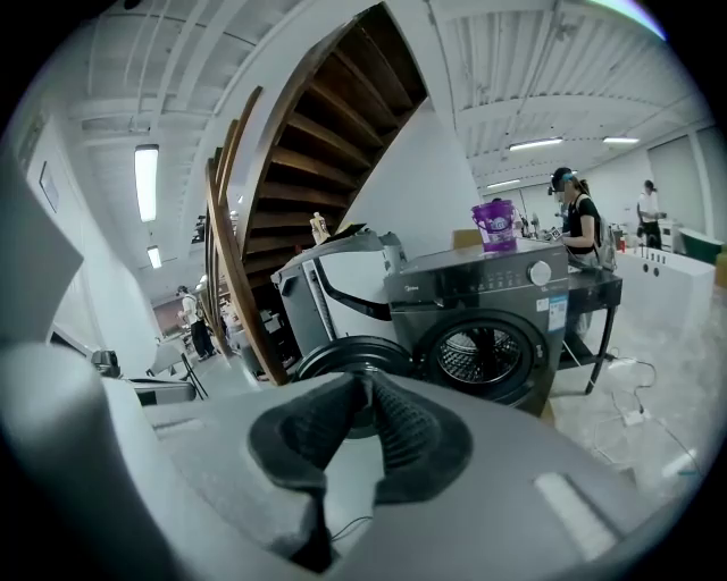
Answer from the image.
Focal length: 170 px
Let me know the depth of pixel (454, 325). Roughly 0.51m.
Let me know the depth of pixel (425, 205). Roughly 1.66m.
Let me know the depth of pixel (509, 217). Roughly 0.49m.
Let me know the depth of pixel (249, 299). Roughly 1.34m.
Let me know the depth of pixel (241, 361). Roughly 2.23m.
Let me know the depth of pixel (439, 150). Roughly 1.41m.
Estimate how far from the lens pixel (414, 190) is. That's 1.65m.
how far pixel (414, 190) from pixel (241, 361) roughly 3.35m
